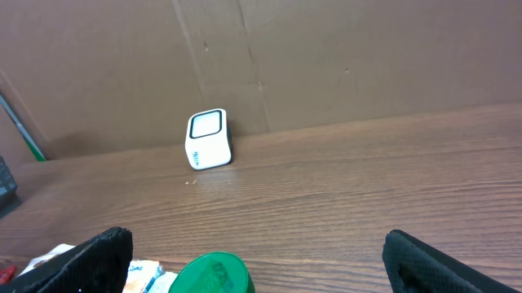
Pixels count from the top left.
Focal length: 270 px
The gap between the jaw tips and the green-lidded jar seen at 216,273 is about 0.128 m.
